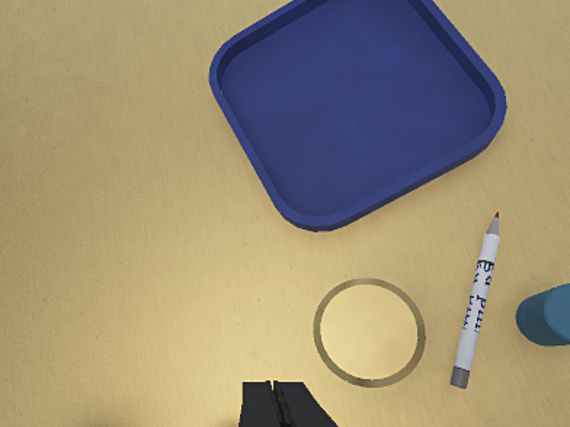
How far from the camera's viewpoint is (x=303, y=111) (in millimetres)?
429

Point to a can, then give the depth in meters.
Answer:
[370,333], 0.245 meters

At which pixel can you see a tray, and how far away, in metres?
[355,96], 0.426 metres

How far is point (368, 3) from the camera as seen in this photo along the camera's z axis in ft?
1.47

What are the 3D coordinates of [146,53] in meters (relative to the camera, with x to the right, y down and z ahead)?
(-0.137, -0.157, 0.473)

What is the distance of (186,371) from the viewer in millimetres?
383

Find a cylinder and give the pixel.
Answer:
[566,315]

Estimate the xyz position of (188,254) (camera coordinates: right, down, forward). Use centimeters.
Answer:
(-8.2, 3.5, 41.0)

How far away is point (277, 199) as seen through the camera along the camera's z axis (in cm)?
39.2

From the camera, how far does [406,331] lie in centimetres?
24.3

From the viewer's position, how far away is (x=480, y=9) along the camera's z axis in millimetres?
435

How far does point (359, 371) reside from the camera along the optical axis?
0.24 meters

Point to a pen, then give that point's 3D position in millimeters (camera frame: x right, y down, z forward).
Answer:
(476, 305), at (129, 64, 361)

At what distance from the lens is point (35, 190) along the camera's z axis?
0.45 metres
